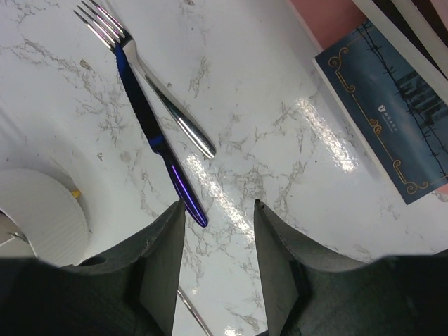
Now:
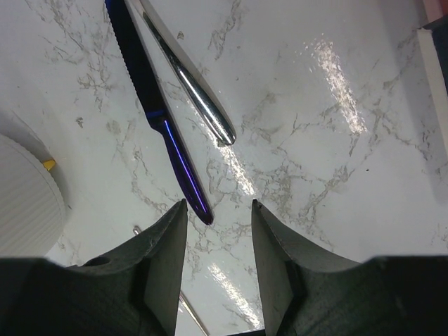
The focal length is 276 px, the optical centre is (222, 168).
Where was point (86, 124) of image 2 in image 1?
[104, 157]
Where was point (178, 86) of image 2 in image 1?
[170, 119]
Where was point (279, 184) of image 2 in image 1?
[254, 183]
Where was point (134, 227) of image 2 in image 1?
hidden
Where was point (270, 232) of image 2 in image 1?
on the gripper
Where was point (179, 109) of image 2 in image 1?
[173, 136]
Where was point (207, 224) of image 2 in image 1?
[203, 227]
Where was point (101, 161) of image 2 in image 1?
[116, 186]
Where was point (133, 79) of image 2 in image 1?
[138, 119]
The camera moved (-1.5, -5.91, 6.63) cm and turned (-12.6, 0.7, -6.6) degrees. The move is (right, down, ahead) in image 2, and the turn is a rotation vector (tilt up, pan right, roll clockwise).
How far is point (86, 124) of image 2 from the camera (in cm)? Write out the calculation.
Same point in image 1: (104, 157)
Lens distortion: small
With the camera's turn undone = (104, 157) rotated by (12.6, -0.7, 6.6) degrees = (101, 80)
Shift in y = 80 - 124 = -44 px
Pixels from centre = 80 - 168 = -88 px
Depth = (focal length * move down - pixels from centre * move ahead) / shift = (276 * (-5.91) - (-88) * 6.63) / (-44) = (-1631.16 - (-583.44)) / (-44) = -1047.72 / (-44) = 23.8 cm
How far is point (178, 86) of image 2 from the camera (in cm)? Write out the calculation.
Same point in image 1: (170, 119)
Lens distortion: small
With the camera's turn undone = (170, 119) rotated by (12.6, -0.7, 6.6) degrees = (173, 46)
Shift in y = 46 - 86 = -40 px
Pixels from centre = 46 - 168 = -122 px
Depth = (focal length * move down - pixels from centre * move ahead) / shift = (276 * (-5.91) - (-122) * 6.63) / (-40) = (-1631.16 - (-808.86)) / (-40) = -822.3 / (-40) = 20.6 cm
